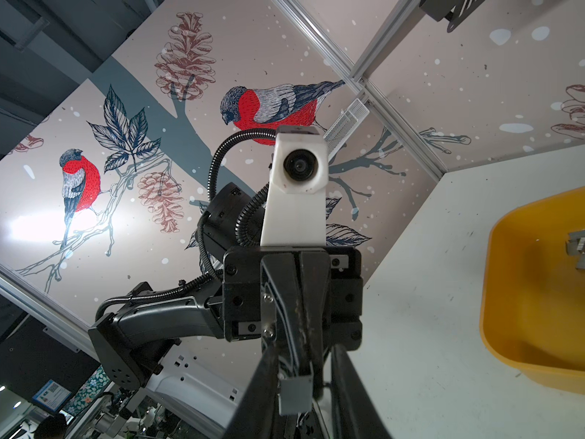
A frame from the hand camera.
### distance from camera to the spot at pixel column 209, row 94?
Approximately 726 mm

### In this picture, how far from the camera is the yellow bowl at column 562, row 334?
Approximately 291 mm

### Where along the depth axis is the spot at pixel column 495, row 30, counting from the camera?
Approximately 446 mm

